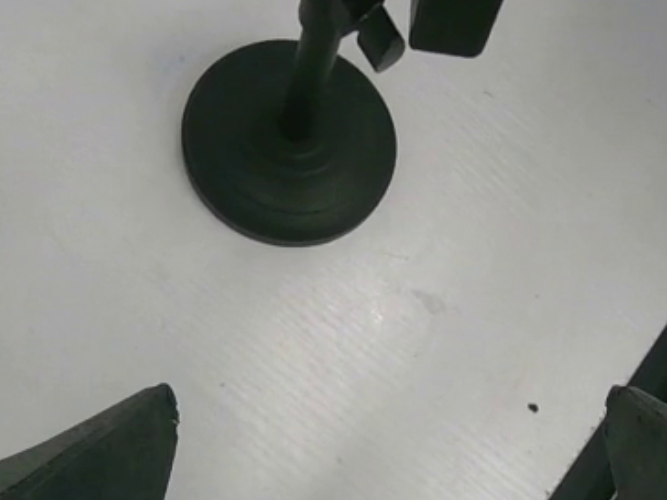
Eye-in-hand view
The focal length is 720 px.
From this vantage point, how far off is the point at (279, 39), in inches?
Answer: approx. 16.1 inches
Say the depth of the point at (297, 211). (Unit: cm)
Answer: approx. 37.3 centimeters
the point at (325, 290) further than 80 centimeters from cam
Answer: nope
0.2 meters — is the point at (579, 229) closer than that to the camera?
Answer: nope
